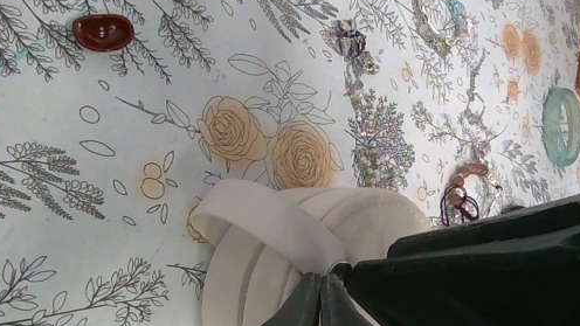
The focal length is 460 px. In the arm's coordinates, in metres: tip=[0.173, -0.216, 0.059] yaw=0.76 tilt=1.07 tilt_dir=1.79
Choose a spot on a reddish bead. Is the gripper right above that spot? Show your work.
Reddish bead: pixel (103, 33)
Spot straight below the gripper: (313, 288)
Offset right in the image ≈ -0.049 m
Offset up in the image ≈ 0.084 m
Image right, in the arm's axes = (cos(yaw), sin(yaw)) = (cos(0.76), sin(0.76)) = (0.725, 0.689)
Image up, in the arm's axes = (-sin(yaw), cos(yaw)) = (-0.689, 0.725)
Move = offset right * image right + offset up * image up = -0.049 * (0.725, 0.689) + 0.084 * (-0.689, 0.725) = (-0.093, 0.027) m
New position = tip + move = (0.173, -0.216) + (-0.093, 0.027) = (0.080, -0.189) m
Length of the move = sqrt((-0.093)^2 + 0.027^2) = 0.097 m
Lined up (within 0.02 m)? 0.097 >= 0.02, so no
